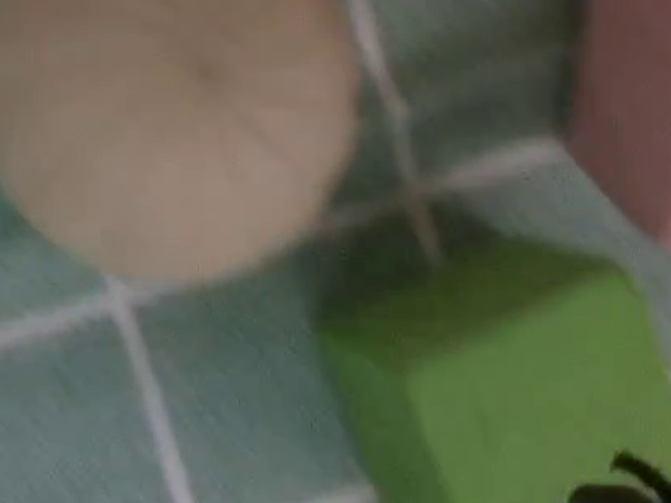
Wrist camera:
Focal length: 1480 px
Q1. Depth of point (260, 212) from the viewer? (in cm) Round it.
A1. 18 centimetres

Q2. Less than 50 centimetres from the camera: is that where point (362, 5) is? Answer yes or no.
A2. yes

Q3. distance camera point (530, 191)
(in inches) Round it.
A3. 9 inches

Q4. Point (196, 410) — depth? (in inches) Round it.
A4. 8 inches

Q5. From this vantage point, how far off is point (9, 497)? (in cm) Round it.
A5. 21 centimetres

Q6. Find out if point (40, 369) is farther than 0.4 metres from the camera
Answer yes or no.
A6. no

